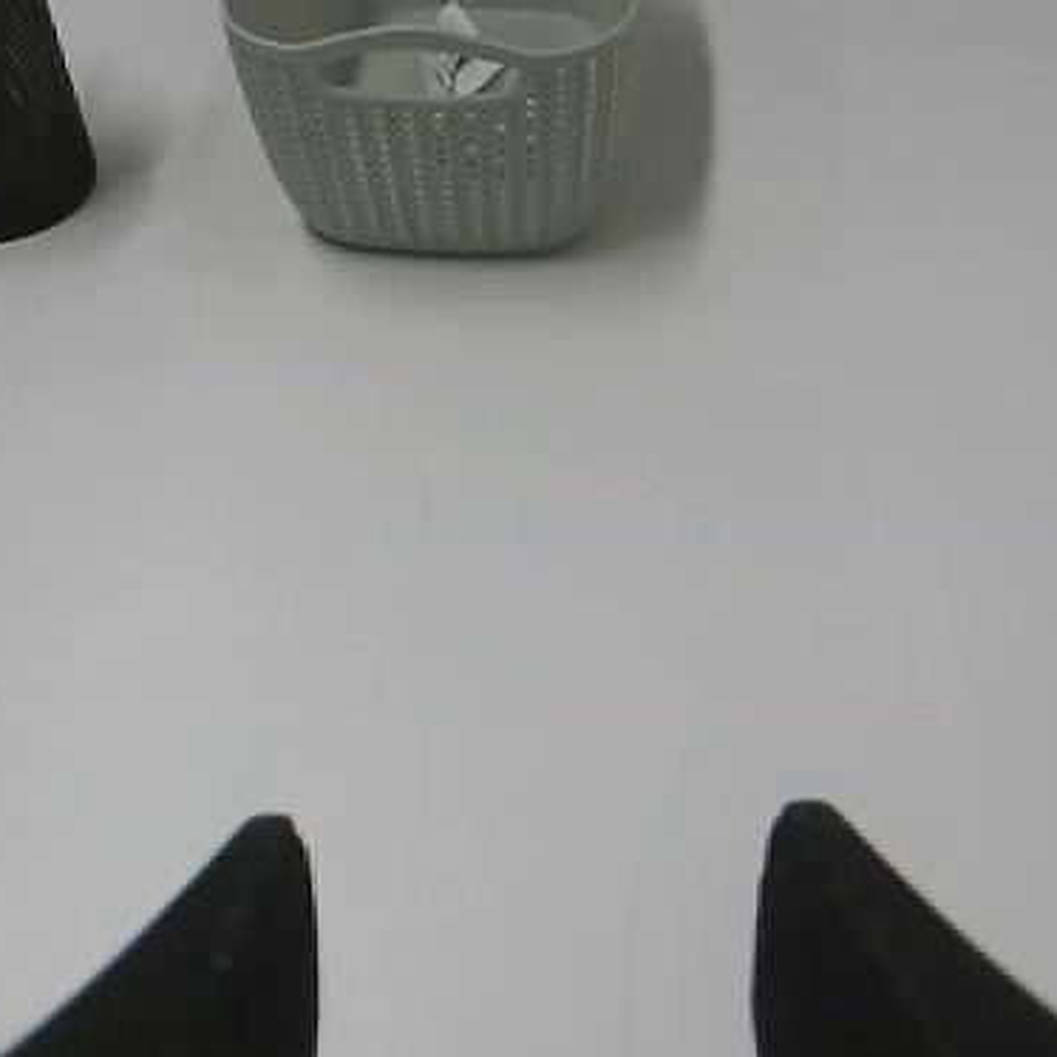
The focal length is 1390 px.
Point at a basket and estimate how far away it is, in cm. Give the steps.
Location: (389, 162)
Opposite edges: (256, 127), (630, 127)
Apparent span = 630 − 256 = 374 px
Real span ≈ 13.3 cm
Depth = focal length × real span / apparent span = 1390 × 13.3 / 374 = 49.4 cm
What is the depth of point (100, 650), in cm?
41.8
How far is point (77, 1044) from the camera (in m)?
0.08
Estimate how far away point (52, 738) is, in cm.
39.9
